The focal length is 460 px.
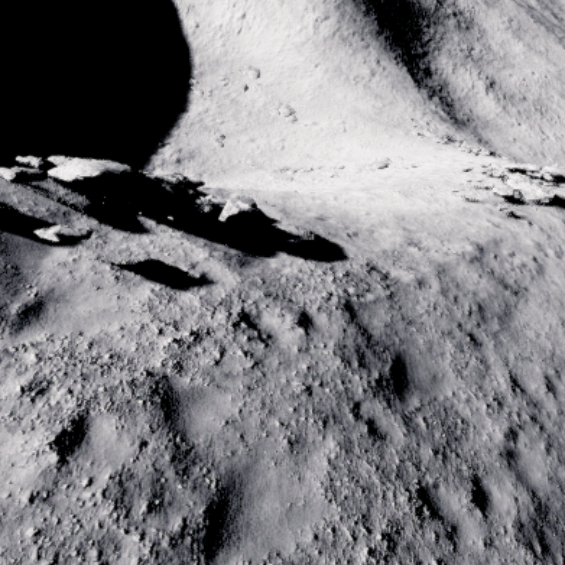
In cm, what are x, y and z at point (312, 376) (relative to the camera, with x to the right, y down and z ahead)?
(51, 154, 737)

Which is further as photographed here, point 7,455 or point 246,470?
point 246,470

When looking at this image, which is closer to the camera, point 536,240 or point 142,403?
point 142,403

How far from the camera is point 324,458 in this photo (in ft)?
20.7

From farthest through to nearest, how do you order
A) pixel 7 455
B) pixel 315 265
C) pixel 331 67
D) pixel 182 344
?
pixel 331 67, pixel 315 265, pixel 182 344, pixel 7 455

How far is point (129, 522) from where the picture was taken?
5.00 metres

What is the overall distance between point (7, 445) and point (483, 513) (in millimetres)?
6385

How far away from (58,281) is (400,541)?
656 centimetres

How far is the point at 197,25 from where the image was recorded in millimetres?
66847

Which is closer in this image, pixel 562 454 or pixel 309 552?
pixel 309 552

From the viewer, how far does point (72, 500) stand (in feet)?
16.4

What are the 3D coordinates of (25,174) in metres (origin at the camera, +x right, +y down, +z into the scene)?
(-4.46, -1.83, 9.26)

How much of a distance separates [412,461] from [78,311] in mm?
5579

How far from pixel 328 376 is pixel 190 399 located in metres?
2.30

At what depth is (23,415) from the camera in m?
5.71

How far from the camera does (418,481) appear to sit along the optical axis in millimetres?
6482

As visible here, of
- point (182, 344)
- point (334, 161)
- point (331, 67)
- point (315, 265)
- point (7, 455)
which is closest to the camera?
point (7, 455)

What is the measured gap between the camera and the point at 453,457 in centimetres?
705

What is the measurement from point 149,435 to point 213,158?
4432 cm

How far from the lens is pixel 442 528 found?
603cm

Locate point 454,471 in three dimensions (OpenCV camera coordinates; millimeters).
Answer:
(2767, 3051, 6835)

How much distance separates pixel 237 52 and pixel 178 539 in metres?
68.5

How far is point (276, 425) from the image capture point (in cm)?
647
